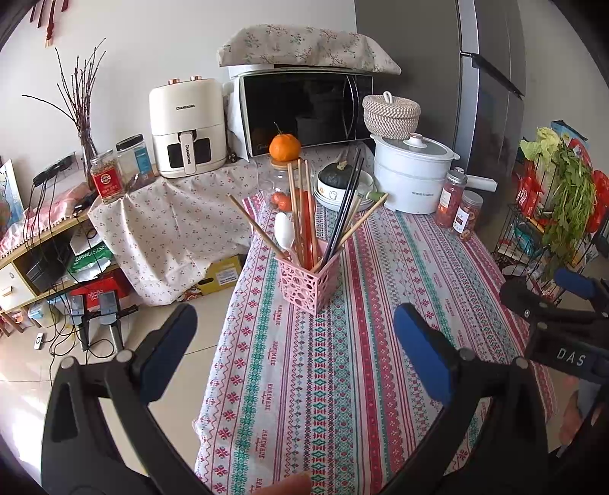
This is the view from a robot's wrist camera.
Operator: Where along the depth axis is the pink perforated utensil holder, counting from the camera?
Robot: Close to 327 mm.
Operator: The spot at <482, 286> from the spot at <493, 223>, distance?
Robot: approx 1075 mm
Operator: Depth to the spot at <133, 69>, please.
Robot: The spot at <133, 69> sits about 520 mm away.
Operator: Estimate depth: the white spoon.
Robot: Depth: 334 mm.
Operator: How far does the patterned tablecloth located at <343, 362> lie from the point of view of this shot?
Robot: 295 mm, roughly.
